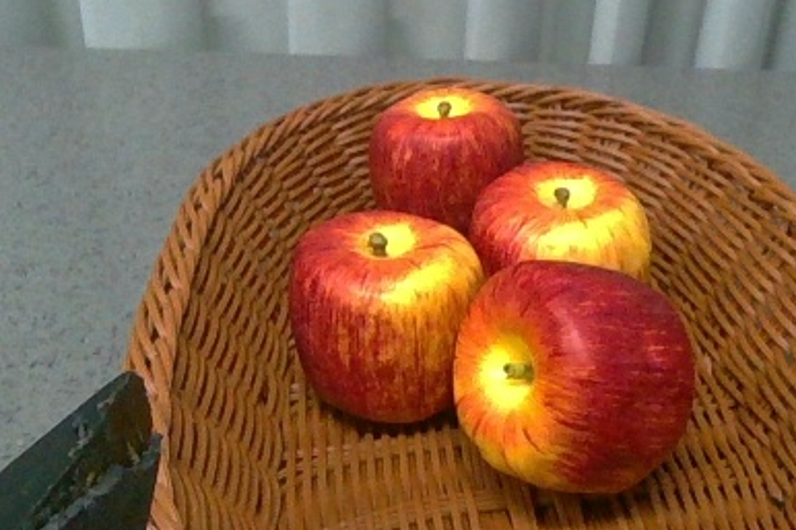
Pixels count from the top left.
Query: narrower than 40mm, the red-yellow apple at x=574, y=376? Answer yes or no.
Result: no
